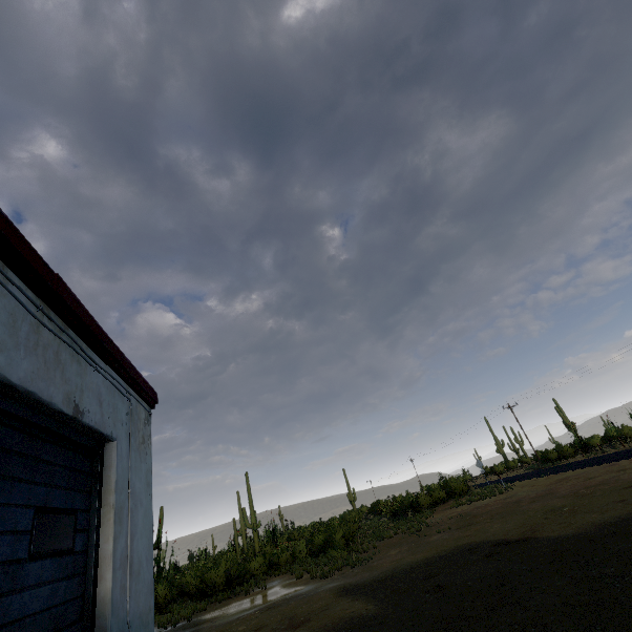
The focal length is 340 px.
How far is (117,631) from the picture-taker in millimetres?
3115

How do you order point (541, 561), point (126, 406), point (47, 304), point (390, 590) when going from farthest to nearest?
1. point (390, 590)
2. point (541, 561)
3. point (126, 406)
4. point (47, 304)

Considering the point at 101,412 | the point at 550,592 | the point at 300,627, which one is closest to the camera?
the point at 101,412

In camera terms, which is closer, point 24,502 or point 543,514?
point 24,502

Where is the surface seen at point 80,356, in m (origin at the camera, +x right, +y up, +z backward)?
(-2.32, -0.40, -3.24)

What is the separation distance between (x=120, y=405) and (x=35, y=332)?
5.84ft

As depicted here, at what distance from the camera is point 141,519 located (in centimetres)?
415

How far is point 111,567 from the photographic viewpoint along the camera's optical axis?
3.21 metres

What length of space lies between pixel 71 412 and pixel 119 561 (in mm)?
1699

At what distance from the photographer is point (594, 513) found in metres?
10.9

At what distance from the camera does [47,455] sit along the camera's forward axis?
2768 millimetres

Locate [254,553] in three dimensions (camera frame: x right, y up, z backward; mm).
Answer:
(-7884, -30132, -42759)

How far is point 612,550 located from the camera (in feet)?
23.9

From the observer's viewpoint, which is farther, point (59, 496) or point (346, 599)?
point (346, 599)

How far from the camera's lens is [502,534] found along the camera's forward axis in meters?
12.2

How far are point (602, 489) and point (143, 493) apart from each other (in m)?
18.4

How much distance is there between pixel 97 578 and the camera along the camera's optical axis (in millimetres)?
3126

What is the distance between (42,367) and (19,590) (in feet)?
4.89

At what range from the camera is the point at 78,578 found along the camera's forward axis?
9.59 ft

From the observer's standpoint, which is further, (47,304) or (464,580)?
(464,580)

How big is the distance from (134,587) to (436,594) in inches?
288

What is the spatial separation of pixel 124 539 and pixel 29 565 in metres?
1.36

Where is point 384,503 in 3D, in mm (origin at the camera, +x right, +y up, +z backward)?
(9742, -26884, -48773)
